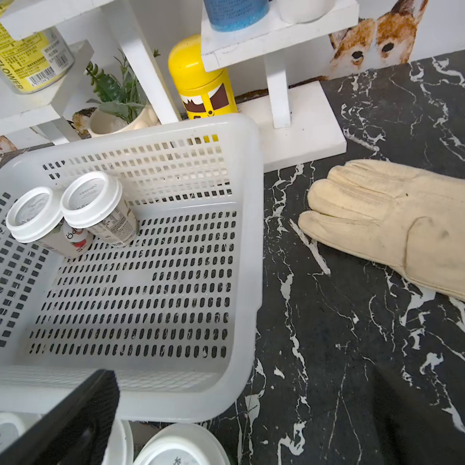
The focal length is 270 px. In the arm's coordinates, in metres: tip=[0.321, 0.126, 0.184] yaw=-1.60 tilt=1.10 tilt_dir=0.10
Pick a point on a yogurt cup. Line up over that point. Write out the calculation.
Yogurt cup: pixel (93, 203)
Where the gripper would land: (291, 412)
Gap right in the picture ~ -0.190 m
Gap up in the picture ~ 0.179 m
Picture right, in the arm's axes = (cos(yaw), sin(yaw)) = (cos(-1.60), sin(-1.60)) = (-0.029, -1.000)
Picture up, in the arm's axes = (-sin(yaw), cos(yaw)) = (1.000, -0.029)
Move = gap right * picture right + gap up * picture up = -0.190 * (-0.029, -1.000) + 0.179 * (1.000, -0.029) = (0.185, 0.185) m
New position = tip + move = (0.321, 0.126) + (0.185, 0.185) = (0.506, 0.311) m
Distance to move = sqrt(0.185**2 + 0.185**2) = 0.262 m
Lined up before the move (within 0.02 m)? 0.262 >= 0.02, so no
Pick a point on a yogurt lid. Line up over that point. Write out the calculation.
Yogurt lid: pixel (35, 215)
Where the gripper would land: (291, 412)
Gap right in the picture ~ -0.287 m
Gap up in the picture ~ 0.189 m
Picture right, in the arm's axes = (cos(yaw), sin(yaw)) = (cos(-1.60), sin(-1.60)) = (-0.029, -1.000)
Picture up, in the arm's axes = (-sin(yaw), cos(yaw)) = (1.000, -0.029)
Move = gap right * picture right + gap up * picture up = -0.287 * (-0.029, -1.000) + 0.189 * (1.000, -0.029) = (0.197, 0.282) m
New position = tip + move = (0.321, 0.126) + (0.197, 0.282) = (0.518, 0.408) m
Distance to move = sqrt(0.197**2 + 0.282**2) = 0.344 m
Lined up before the move (within 0.02 m)? 0.344 >= 0.02, so no
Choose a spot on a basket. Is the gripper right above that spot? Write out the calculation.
Basket: pixel (11, 318)
Where the gripper would land: (291, 412)
Gap right in the picture ~ -0.324 m
Gap up in the picture ~ 0.090 m
Picture right, in the arm's axes = (cos(yaw), sin(yaw)) = (cos(-1.60), sin(-1.60)) = (-0.029, -1.000)
Picture up, in the arm's axes = (-sin(yaw), cos(yaw)) = (1.000, -0.029)
Move = gap right * picture right + gap up * picture up = -0.324 * (-0.029, -1.000) + 0.090 * (1.000, -0.029) = (0.099, 0.321) m
New position = tip + move = (0.321, 0.126) + (0.099, 0.321) = (0.420, 0.447) m
Distance to move = sqrt(0.099**2 + 0.321**2) = 0.336 m
Lined up (within 0.02 m)? 0.336 >= 0.02, so no
